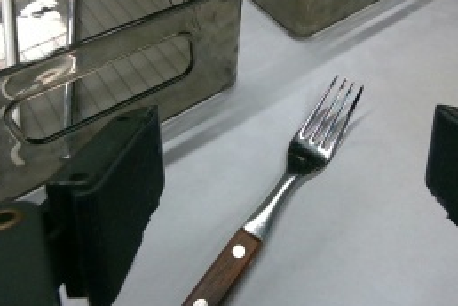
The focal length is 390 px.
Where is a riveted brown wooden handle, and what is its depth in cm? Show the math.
Position in the image: (226, 271)
Endpoints: (208, 269), (231, 286)
Apparent size = √((231 − 208)² + (286 − 269)²) = 29 px
Physical size ≈ 1.2 cm
Depth = focal length × physical size ÷ apparent size = 390 × 1.2 ÷ 29 = 16.1 cm
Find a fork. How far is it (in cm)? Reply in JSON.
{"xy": [315, 143], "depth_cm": 21.8}
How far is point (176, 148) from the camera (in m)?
0.210
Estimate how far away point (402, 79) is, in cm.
25.8
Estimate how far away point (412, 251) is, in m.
0.185
